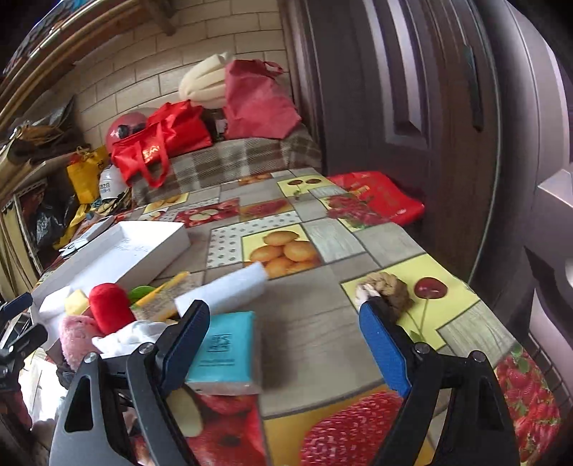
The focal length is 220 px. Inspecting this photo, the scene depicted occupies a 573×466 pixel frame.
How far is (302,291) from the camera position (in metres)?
0.232

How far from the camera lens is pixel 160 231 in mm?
372

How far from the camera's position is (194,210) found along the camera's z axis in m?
0.502

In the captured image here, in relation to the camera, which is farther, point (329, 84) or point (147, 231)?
point (329, 84)

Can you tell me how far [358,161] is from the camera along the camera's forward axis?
0.772 metres

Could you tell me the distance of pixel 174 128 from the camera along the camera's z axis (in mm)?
624

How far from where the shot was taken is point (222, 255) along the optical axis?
1.046 feet

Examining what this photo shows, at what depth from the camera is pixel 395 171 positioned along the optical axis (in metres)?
0.639

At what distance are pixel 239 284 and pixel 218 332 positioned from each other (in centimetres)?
4.6

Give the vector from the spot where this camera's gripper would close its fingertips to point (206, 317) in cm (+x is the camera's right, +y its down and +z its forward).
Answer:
(-4.2, 0.3, -2.1)

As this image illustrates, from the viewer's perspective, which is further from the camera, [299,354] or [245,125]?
[245,125]

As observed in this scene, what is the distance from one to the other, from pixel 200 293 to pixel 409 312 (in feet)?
0.628

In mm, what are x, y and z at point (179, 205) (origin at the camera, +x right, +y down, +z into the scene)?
(-294, -106, 569)

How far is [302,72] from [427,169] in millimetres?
604

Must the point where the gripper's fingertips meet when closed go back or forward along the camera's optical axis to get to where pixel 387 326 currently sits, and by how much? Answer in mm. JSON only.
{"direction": "back", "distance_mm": 45}

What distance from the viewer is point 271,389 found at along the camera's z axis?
14.2 centimetres

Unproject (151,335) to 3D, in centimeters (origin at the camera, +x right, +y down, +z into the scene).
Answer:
(-9.5, 6.6, 12.8)

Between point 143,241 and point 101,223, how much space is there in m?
0.232

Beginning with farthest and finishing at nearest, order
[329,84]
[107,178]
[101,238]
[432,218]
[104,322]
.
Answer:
[107,178]
[329,84]
[432,218]
[101,238]
[104,322]

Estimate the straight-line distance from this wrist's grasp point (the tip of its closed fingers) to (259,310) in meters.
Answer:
0.097

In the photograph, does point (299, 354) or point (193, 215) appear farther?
point (193, 215)

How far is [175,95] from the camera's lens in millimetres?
821

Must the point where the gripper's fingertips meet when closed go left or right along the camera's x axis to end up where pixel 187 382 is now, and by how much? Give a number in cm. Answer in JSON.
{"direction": "left", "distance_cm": 6.9}

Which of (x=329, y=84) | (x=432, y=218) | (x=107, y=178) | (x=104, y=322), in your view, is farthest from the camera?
(x=107, y=178)

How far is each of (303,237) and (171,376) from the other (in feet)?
0.908

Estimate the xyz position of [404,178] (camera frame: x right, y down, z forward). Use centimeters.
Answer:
(37.9, -20.3, 60.3)

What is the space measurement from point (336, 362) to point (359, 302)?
0.205 feet
